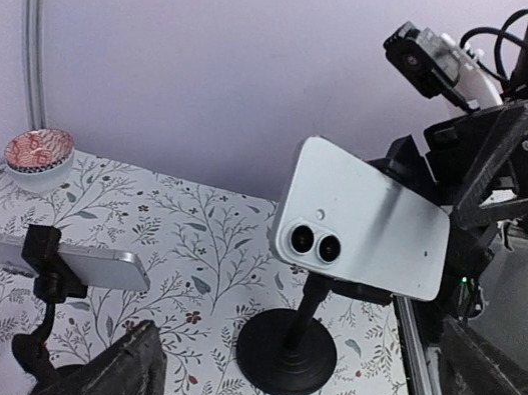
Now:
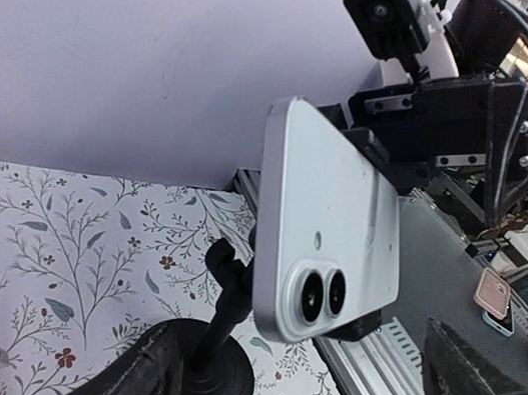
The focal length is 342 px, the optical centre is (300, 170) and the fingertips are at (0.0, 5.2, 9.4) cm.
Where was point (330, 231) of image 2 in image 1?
[334, 212]
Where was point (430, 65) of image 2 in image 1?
[477, 98]
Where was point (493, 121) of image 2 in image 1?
[488, 140]
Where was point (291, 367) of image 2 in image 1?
[372, 370]
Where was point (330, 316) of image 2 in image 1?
[319, 259]
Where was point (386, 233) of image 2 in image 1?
[413, 237]
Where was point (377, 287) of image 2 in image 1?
[386, 268]
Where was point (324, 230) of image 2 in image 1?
[327, 210]
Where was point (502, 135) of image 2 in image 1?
[489, 151]
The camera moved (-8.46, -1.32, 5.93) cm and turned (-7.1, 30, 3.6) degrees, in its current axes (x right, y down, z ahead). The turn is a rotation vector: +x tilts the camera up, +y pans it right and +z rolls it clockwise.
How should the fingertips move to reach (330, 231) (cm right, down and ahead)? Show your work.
Match in image 1: (334, 212)
Lens distortion: small
Corrected for the turn = (334, 212) rotated by (7.1, -30, -3.6) degrees = (147, 174)
Shift in x = 147 - 330 = -183 px
Pixels from centre = 147 - 300 = -153 px
Depth = (focal length * move right - pixels from centre * move ahead) / shift = (342 * (-8.46) - (-153) * 5.93) / (-183) = (-2893.32 - (-907.29)) / (-183) = -1986.03 / (-183) = 10.9 cm
Right of the camera = (x - centre x) * depth / focal length = (330 - 300) * 10.9 / 342 = 1.0 cm
Down from the camera = (y - centre y) * depth / focal length = (231 - 170) * 10.9 / 342 = 1.9 cm
From the fingertips = (right, down, depth) - fingertips = (1.0, 1.9, 10.9) - (0.0, 5.2, 9.4) = (1.0, -3.3, 1.5) cm
Between the fingers? no
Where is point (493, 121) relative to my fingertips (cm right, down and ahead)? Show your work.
Match in image 1: (488, 140)
Lens distortion: large, but it has little effect on this depth
Corrected for the turn = (488, 140) rotated by (7.1, -30, -3.6) degrees = (291, 97)
Shift in x = 291 - 493 = -202 px
Pixels from centre = 291 - 300 = -9 px
Depth = (focal length * move right - pixels from centre * move ahead) / shift = (342 * (-8.46) - (-9) * 5.93) / (-202) = (-2893.32 - (-53.37)) / (-202) = -2839.95 / (-202) = 14.1 cm
Right of the camera: about 9.0 cm
Down from the camera: about -2.3 cm
From the fingertips = (right, down, depth) - fingertips = (9.0, -2.3, 14.1) - (0.0, 5.2, 9.4) = (9.0, -7.5, 4.7) cm
Between the fingers? no
